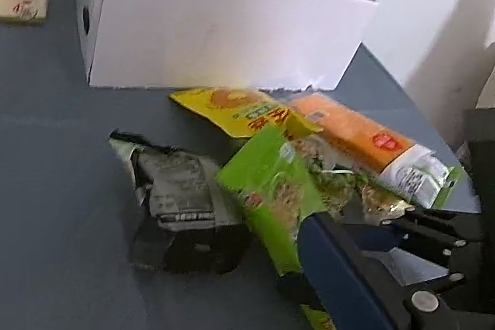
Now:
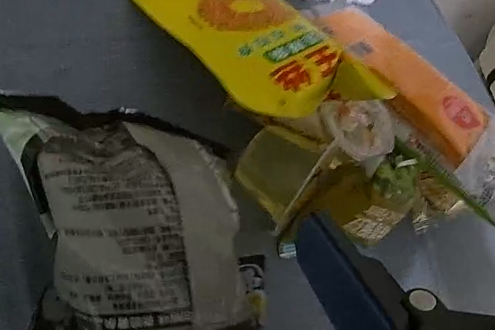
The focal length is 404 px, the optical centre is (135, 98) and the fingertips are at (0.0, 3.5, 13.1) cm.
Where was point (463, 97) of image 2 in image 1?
[392, 134]
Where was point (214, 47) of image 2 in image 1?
[218, 116]
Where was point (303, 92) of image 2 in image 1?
[263, 129]
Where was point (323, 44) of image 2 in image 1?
[277, 108]
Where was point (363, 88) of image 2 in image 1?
[303, 128]
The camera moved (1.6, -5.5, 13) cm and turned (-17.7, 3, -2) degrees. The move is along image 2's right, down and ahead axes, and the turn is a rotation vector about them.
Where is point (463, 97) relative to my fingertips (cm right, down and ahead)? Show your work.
In image 1: (392, 134)
Lens distortion: too large to triangulate
Depth: about 18.0 cm
Right of the camera: about 19.5 cm
Down from the camera: about 0.0 cm
Offset = (right, down, depth) - fingertips = (19.5, 0.0, 18.0) - (0.0, 3.5, 13.1) = (19.5, -3.5, 4.9) cm
Between the fingers? no
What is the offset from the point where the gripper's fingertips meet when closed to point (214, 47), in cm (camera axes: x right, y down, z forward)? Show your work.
In image 1: (218, 116)
Lens distortion: small
Without the rotation = (218, 116) rotated by (17.7, -3, 2) degrees = (200, -8)
Parallax in y = -8 - 47 = -55 px
Pixels from centre = -8 - 98 = -106 px
Depth = (focal length * move down - pixels from centre * move ahead) / parallax = (404 * (-5.5) - (-106) * 13) / (-55) = (-2222 - (-1378)) / (-55) = -844 / (-55) = 15.3 cm
Right of the camera = (x - centre x) * depth / focal length = (214 - 135) * 15.3 / 404 = 3.0 cm
Down from the camera = (y - centre y) * depth / focal length = (47 - 98) * 15.3 / 404 = -1.9 cm
Offset = (right, down, depth) - fingertips = (3.0, -1.9, 15.3) - (0.0, 3.5, 13.1) = (3.0, -5.4, 2.2) cm
Between the fingers? no
